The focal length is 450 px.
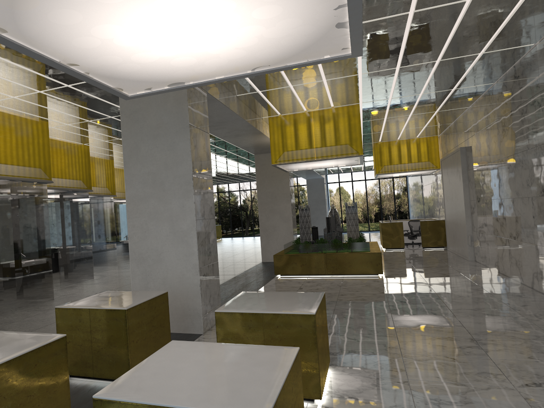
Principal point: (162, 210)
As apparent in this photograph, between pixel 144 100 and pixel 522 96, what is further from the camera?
pixel 522 96

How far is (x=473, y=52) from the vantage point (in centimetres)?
1075

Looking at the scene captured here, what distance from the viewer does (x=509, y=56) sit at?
11.2 metres

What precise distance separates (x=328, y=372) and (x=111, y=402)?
4.57 m

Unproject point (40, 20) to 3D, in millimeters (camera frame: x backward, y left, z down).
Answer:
(-3816, 1014, -1603)

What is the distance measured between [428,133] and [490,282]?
1209 cm

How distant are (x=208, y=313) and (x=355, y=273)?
327 inches

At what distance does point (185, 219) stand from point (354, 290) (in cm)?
671

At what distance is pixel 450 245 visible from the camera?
21.9m

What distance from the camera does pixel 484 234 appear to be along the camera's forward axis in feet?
53.5

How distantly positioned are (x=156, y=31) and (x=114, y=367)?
15.6 feet

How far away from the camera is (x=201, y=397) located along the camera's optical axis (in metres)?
3.18

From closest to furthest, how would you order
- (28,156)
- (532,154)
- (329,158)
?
(532,154) < (28,156) < (329,158)

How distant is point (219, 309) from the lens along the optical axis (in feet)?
20.0

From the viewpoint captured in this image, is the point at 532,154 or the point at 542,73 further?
the point at 532,154

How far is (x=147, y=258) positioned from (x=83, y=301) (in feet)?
8.73

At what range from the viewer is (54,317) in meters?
12.0

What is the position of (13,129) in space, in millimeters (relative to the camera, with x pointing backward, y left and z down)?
(-13551, 4423, -2437)

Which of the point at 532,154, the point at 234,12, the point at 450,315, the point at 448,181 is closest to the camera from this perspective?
the point at 234,12

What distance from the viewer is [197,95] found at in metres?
10.1

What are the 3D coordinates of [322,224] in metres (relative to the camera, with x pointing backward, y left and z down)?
(-42.63, -15.12, 1.32)

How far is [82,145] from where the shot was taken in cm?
1972

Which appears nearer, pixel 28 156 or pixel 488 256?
pixel 28 156
